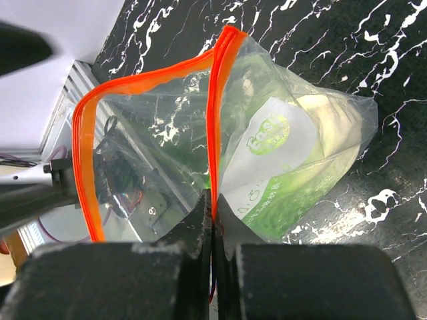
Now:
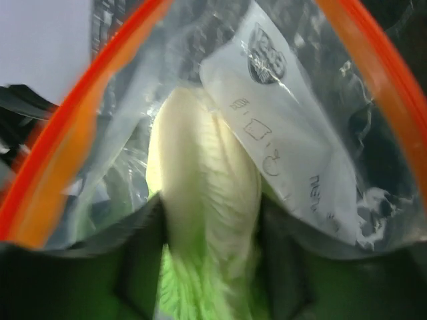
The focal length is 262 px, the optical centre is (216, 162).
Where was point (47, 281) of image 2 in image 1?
on the gripper
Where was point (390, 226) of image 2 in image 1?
[391, 213]
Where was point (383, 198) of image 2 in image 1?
[392, 196]
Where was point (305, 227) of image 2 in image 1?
on the gripper
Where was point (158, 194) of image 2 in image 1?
moved
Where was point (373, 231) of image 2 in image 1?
[379, 215]
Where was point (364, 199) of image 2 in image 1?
[378, 195]
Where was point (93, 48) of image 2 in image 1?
[126, 7]
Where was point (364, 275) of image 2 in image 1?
on the gripper
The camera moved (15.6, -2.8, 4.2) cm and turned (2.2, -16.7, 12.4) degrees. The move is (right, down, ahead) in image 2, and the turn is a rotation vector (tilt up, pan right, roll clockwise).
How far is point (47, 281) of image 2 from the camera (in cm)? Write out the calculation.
Same point in image 1: it moves with the camera, so can't triangulate
Depth by eye ≈ 4.8 cm
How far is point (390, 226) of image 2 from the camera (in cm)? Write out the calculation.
Same point in image 1: (391, 213)
Lens distortion: small
Without the rotation = (391, 213) rotated by (-2.2, 16.7, -12.4) degrees = (546, 180)
Shift in x = 546 − 390 = 156 px
Pixels from centre = 546 − 216 = 330 px
Depth = (focal length × move right − pixels from centre × move ahead) ÷ shift = (262 × 15.6 − 330 × 4.2) ÷ 156 = (4087.2 − 1386) ÷ 156 = 2701.2 ÷ 156 = 17.3 cm
